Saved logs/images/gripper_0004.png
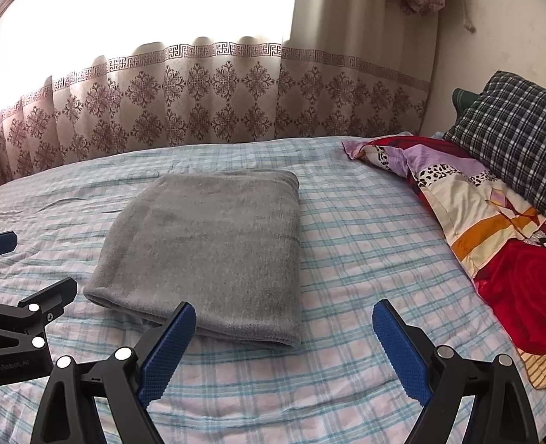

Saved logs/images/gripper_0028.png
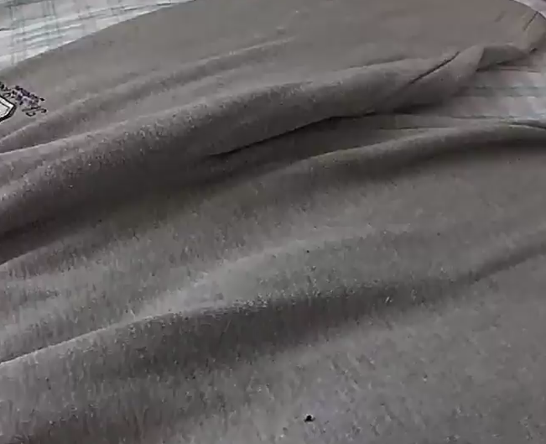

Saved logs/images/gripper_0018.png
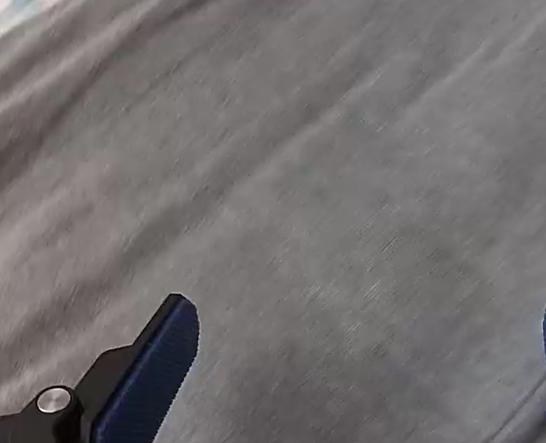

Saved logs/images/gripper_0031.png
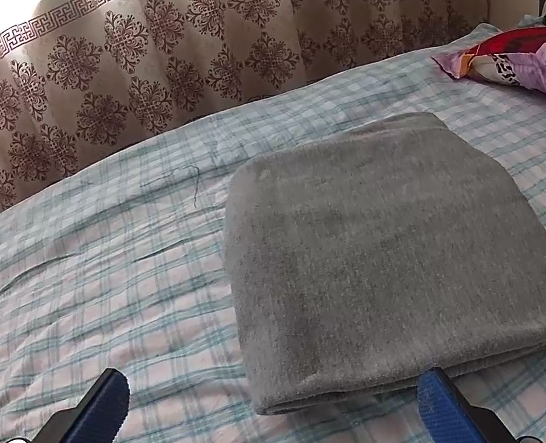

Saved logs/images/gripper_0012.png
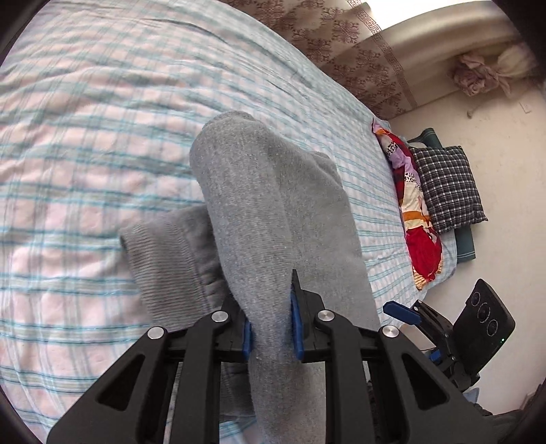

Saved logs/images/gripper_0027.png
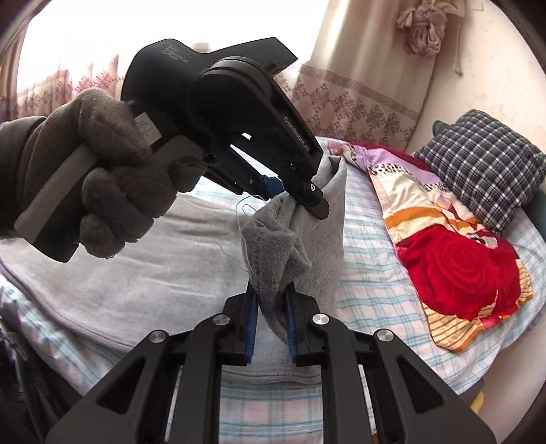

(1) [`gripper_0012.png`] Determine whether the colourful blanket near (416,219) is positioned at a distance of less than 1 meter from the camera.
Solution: yep
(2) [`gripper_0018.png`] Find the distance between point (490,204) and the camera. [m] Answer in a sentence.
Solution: The camera is 0.143 meters from point (490,204).
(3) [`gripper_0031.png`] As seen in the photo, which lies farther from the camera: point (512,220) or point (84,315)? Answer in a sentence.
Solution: Point (84,315) lies farther out.
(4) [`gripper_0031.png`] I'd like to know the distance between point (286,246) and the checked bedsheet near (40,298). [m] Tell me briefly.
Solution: Straight line: 0.296 meters.
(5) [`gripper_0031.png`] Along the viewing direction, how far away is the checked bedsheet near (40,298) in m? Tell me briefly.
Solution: About 0.343 meters from the camera.
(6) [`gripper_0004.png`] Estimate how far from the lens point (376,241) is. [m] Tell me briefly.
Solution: Roughly 0.319 meters.
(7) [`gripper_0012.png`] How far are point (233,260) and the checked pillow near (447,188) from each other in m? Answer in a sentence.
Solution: The distance is about 1.041 meters.
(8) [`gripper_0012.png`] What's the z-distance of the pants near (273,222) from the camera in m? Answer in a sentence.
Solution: The depth is 0.105 meters.
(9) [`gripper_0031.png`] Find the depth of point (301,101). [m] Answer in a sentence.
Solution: It's 0.543 meters away.
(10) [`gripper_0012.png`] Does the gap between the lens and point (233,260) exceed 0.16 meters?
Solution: nope
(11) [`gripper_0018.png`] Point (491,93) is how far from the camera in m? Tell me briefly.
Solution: Maybe 0.162 meters.
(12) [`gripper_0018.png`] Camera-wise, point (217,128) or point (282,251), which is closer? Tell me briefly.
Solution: Point (282,251), it seems.
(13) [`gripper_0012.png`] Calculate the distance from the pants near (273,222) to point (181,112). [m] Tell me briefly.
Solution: Roughly 0.168 meters in a straight line.
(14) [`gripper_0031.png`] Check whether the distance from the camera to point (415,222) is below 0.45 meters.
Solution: yep
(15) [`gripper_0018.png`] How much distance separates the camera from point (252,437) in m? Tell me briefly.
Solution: Maybe 0.131 meters.
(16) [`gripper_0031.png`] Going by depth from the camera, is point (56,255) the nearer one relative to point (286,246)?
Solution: nope
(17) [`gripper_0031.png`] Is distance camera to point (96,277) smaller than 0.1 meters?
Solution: nope
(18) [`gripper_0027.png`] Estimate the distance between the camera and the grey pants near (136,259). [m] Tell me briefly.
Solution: 0.214 meters or so.
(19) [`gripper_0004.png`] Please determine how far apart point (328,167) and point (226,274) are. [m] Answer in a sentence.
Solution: It's about 0.375 meters.
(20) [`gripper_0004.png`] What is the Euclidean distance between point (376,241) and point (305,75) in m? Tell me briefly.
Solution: ~0.711 meters
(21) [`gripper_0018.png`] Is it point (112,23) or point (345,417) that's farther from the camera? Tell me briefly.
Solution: Looks like point (112,23).
